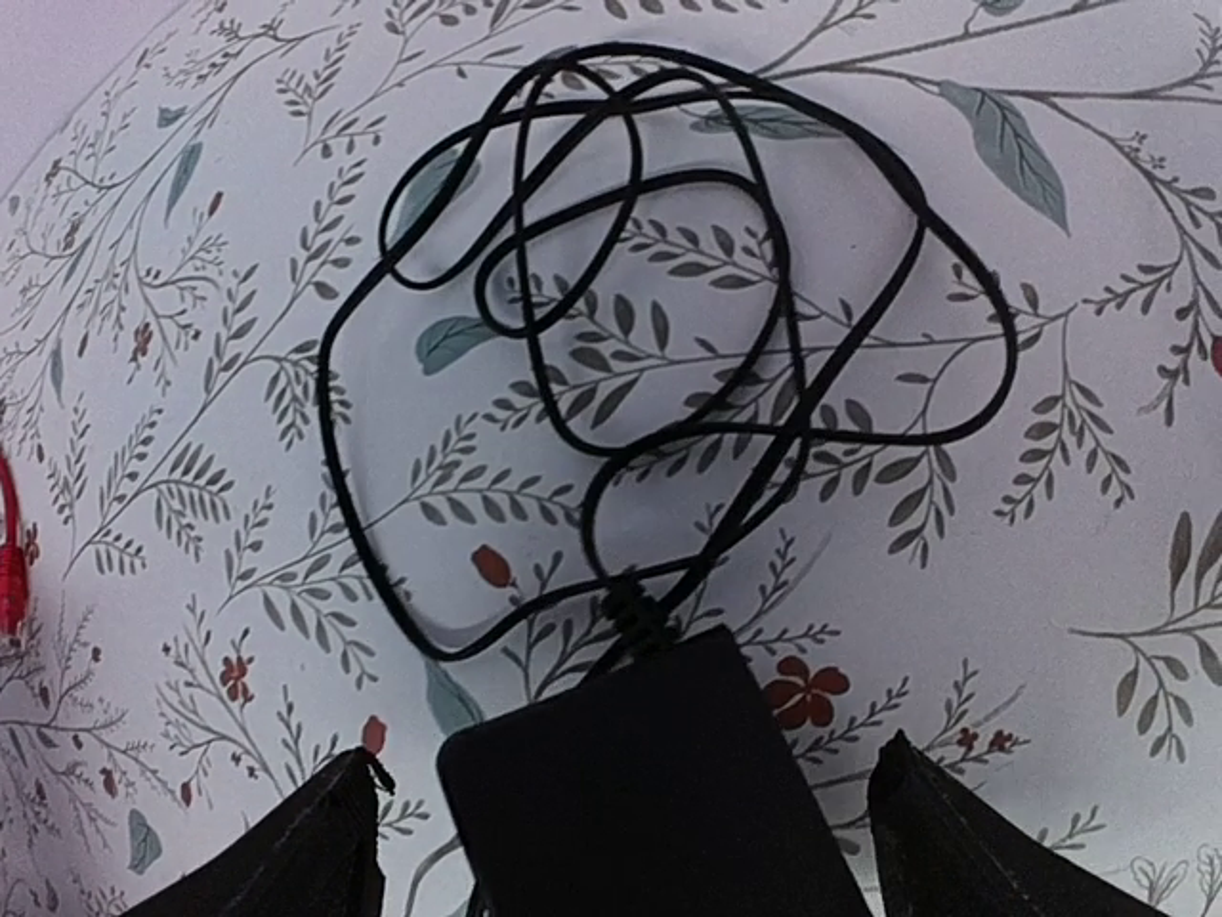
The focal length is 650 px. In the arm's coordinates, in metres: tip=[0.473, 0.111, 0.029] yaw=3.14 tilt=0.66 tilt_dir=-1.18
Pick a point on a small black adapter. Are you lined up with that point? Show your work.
Small black adapter: at (642, 793)
Going straight down, the gripper lands at: (622, 788)
Error right in the picture ≈ 0.005 m
Error up in the picture ≈ 0.002 m
Picture right, in the arm's axes = (cos(yaw), sin(yaw)) = (cos(3.14), sin(3.14)) = (-1.000, 0.002)
Picture up, in the arm's axes = (-sin(yaw), cos(yaw)) = (-0.002, -1.000)
Move = error right × picture right + error up × picture up = 0.005 × (-1.000, 0.002) + 0.002 × (-0.002, -1.000) = (-0.005, -0.002) m
New position = tip + move = (0.473, 0.111) + (-0.005, -0.002) = (0.468, 0.109) m
Distance to move = √((-0.005)² + (-0.002)²) = 0.005 m
Lined up (within 0.02 m)? 0.005 < 0.02, so yes
